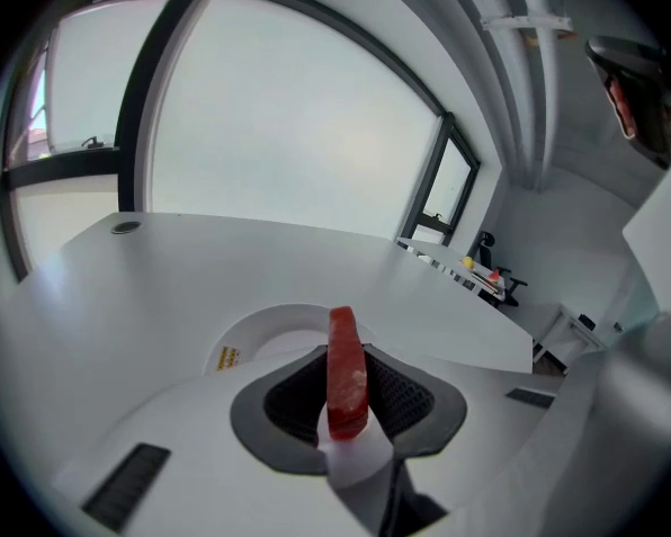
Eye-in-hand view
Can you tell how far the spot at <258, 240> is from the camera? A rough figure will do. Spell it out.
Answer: thirty-four centimetres
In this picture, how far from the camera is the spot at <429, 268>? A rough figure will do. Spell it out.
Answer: fifty-one centimetres
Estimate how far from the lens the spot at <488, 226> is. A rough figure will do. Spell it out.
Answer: one hundred sixty-six centimetres
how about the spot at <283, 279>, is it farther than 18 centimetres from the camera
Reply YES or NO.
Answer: YES
